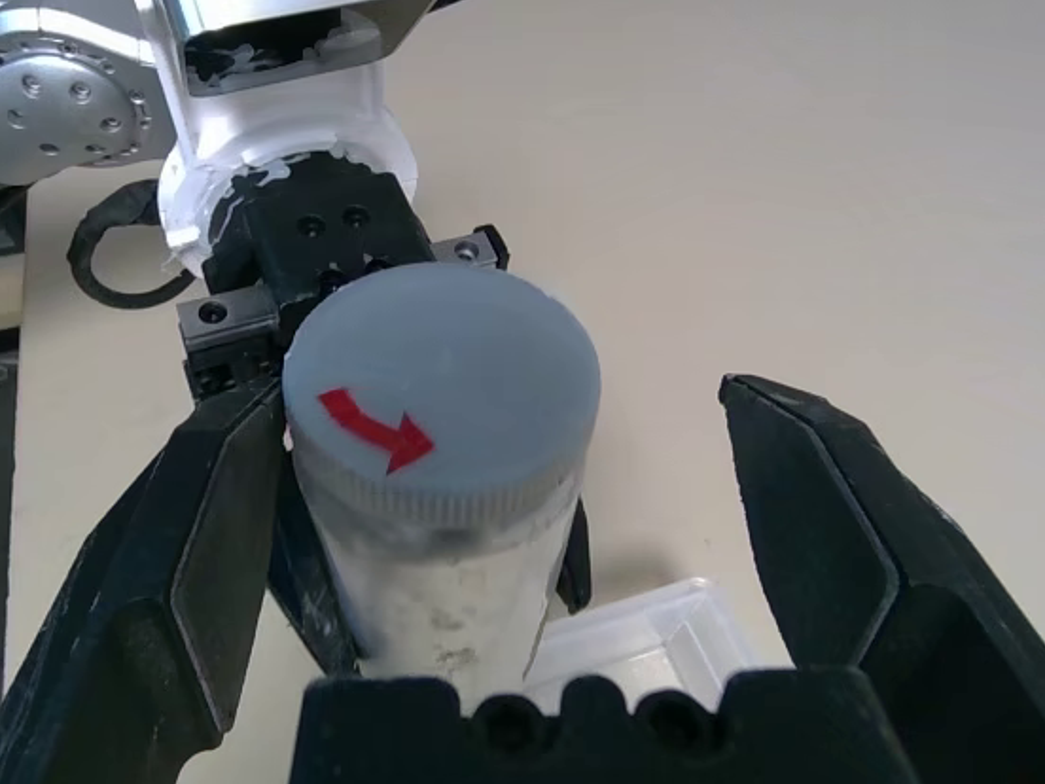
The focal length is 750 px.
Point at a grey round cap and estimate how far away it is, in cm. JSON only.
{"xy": [443, 383], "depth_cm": 11.4}
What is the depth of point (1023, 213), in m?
0.509
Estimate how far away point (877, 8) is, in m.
0.746
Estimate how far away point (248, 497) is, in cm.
10.3
